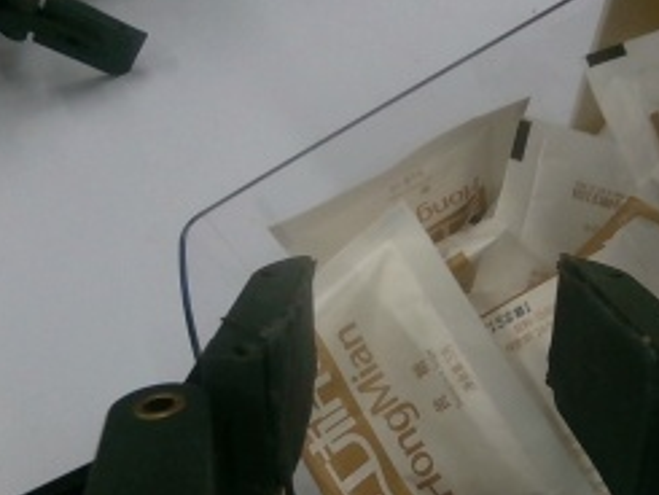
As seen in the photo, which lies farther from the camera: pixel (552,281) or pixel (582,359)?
pixel (552,281)
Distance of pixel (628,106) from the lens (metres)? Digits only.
0.133
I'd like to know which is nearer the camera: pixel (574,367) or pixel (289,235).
pixel (574,367)
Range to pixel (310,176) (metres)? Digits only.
0.204
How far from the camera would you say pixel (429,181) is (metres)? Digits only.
0.143
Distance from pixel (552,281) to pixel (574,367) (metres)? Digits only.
0.038
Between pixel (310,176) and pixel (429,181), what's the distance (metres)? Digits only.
0.069
